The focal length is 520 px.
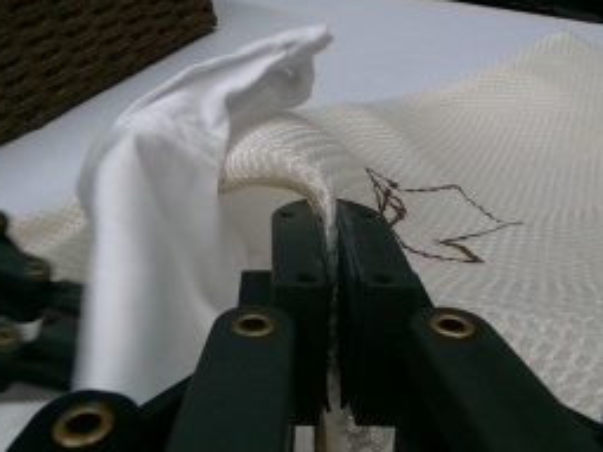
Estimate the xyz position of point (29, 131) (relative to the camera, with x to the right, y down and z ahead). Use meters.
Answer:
(-0.192, -0.067, 0.353)

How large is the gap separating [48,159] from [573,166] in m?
0.308

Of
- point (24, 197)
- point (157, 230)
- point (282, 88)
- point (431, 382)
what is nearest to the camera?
point (431, 382)

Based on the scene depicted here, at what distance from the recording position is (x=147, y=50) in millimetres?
404

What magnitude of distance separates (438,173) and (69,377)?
204 mm

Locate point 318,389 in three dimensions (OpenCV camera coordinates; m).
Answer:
(0.003, 0.026, 0.081)

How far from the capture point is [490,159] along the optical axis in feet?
0.903

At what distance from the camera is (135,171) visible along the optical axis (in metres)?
0.143

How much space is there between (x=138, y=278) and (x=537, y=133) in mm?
242

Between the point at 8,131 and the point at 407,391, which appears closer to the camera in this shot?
the point at 407,391

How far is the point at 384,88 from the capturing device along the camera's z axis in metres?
0.350

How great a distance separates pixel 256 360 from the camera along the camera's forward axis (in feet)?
0.214

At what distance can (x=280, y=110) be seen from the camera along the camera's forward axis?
180 mm

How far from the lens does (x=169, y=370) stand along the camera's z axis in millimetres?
115

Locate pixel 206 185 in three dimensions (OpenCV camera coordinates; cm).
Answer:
(-2.9, -1.2, 15.8)

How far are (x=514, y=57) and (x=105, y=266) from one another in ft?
0.990

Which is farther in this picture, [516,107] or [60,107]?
[60,107]

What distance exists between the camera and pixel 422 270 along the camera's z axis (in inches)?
8.74

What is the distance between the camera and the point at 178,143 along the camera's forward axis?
15.8 cm

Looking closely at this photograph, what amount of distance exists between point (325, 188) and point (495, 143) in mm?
181

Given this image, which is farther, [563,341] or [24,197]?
[24,197]

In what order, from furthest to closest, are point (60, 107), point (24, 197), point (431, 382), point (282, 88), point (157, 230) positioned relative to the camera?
1. point (60, 107)
2. point (24, 197)
3. point (282, 88)
4. point (157, 230)
5. point (431, 382)

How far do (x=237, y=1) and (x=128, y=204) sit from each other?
1.380ft
